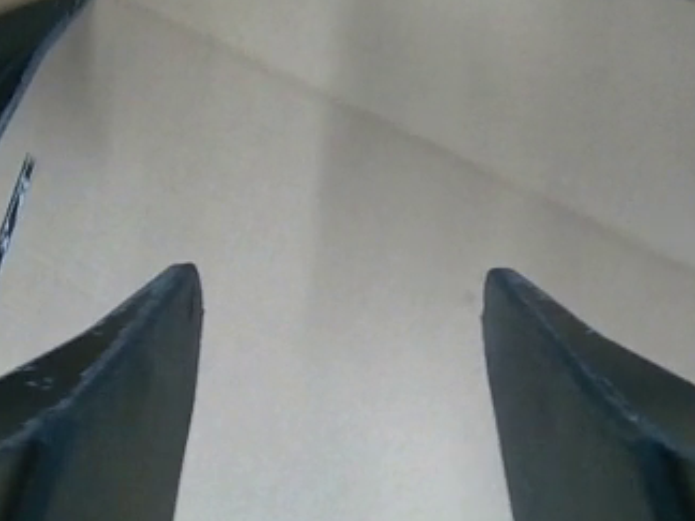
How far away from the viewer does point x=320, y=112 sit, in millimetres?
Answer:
About 231 millimetres from the camera.
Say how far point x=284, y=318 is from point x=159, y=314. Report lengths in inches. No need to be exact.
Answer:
That's roughly 5 inches.
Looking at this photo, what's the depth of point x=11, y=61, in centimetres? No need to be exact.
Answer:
It's 22 centimetres away.
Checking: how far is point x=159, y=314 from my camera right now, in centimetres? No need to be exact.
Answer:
I'd say 12 centimetres.
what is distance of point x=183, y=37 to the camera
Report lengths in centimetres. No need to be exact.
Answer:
24 centimetres.
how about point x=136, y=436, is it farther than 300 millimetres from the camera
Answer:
No
